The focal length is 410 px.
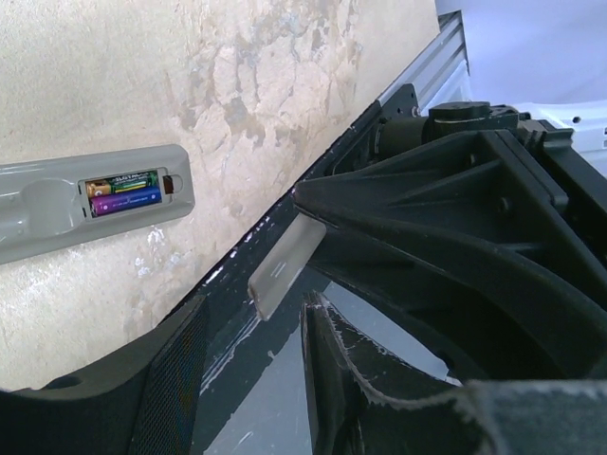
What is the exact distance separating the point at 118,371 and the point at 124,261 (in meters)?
0.200

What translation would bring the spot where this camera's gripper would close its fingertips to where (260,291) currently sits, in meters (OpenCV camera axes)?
(-0.001, 0.000, 0.013)

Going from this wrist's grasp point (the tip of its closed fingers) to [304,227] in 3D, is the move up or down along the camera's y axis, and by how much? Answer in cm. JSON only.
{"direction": "up", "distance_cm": 2.6}

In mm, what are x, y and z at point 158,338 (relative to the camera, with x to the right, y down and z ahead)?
(-36, 27, 98)

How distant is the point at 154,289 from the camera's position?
0.920 ft

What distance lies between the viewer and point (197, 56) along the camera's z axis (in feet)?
0.948

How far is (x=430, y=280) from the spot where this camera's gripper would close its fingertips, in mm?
71

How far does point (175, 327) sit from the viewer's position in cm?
10.6

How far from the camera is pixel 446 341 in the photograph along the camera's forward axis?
0.153 m

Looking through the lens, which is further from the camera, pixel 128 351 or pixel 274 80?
pixel 274 80

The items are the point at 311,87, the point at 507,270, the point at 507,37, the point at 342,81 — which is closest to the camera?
the point at 507,270

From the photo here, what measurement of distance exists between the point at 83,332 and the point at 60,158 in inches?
4.25

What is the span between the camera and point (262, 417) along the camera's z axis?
37.1 cm

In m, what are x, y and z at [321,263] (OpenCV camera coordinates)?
(0.008, 0.016, 0.181)

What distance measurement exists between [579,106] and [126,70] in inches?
14.36

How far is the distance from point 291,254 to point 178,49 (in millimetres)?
190

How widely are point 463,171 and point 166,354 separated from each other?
0.121 metres

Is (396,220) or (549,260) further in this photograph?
(396,220)

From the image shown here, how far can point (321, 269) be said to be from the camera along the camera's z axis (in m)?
0.181

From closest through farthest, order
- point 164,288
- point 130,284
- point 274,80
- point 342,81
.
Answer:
point 130,284
point 164,288
point 274,80
point 342,81

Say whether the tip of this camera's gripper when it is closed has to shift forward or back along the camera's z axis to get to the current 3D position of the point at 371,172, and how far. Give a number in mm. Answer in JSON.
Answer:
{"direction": "forward", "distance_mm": 26}

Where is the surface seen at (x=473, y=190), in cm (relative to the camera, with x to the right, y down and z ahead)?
(6.3, -1.4, 15.4)

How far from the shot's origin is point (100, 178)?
0.224 metres

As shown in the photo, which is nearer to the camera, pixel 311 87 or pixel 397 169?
pixel 397 169

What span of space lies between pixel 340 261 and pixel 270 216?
188 millimetres

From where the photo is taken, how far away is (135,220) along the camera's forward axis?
0.244 m

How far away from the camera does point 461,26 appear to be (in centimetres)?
63.5
